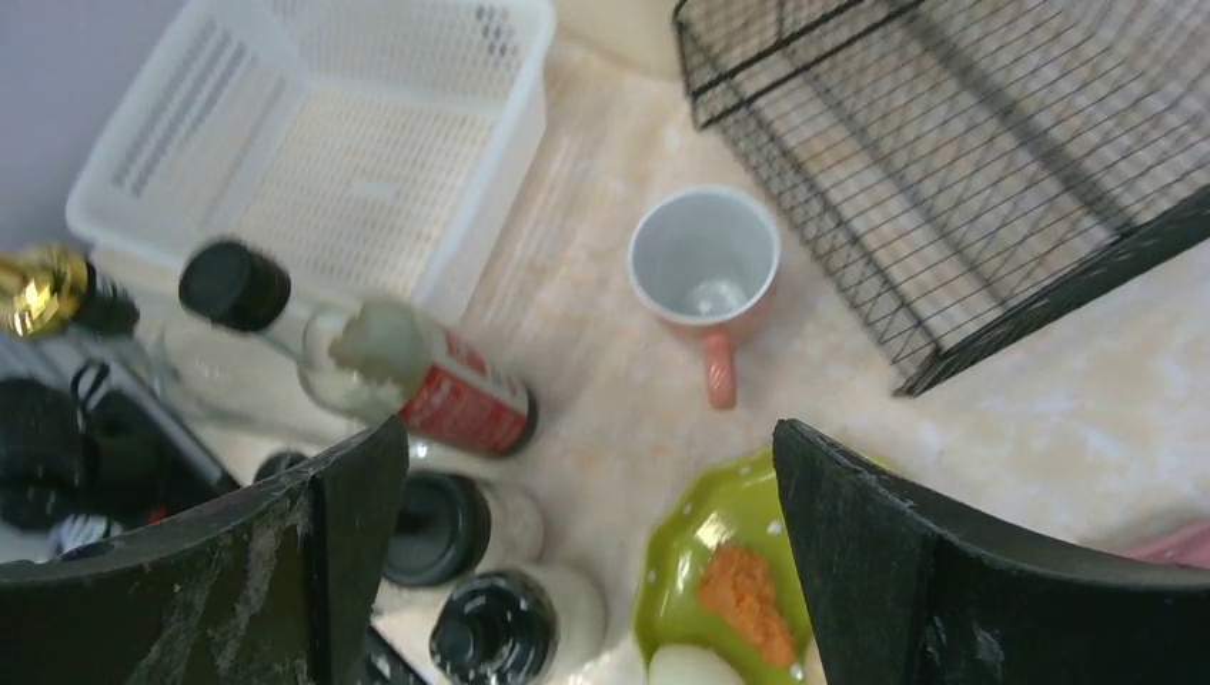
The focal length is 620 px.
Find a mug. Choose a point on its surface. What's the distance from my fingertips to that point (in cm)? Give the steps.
Where the fingertips would meet: pixel (589, 432), depth ≈ 14.9 cm
Mug: pixel (704, 260), depth ≈ 39.0 cm
Ahead = object depth - fingertip depth = 39.0 - 14.9 = 24.1 cm
Right of the fingertips ≈ 6.6 cm
Down from the fingertips ≈ -7.5 cm
Total distance = √(ahead² + right² + down²) = √(24.1² + 6.6² + (-7.5)²) = 26.1 cm
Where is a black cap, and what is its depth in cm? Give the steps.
Location: (233, 288)
Opposite edges: (189, 262), (281, 311)
Size in pixels = √((281 - 189)² + (311 - 262)²) = 104 px
Real size ≈ 3.5 cm
Depth = focal length × real size / size in pixels = 620 × 3.5 / 104 = 20.9 cm
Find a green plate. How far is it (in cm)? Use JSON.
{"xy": [728, 510], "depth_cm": 37.6}
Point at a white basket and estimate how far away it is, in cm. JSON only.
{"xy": [326, 129], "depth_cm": 57.1}
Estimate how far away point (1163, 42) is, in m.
0.41
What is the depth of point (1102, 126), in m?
0.40
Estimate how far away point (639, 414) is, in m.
0.42
